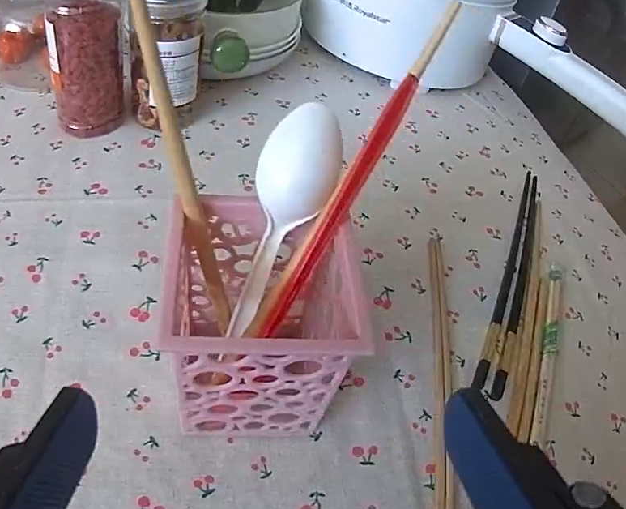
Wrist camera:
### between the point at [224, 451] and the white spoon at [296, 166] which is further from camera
The point at [224, 451], I'd say.

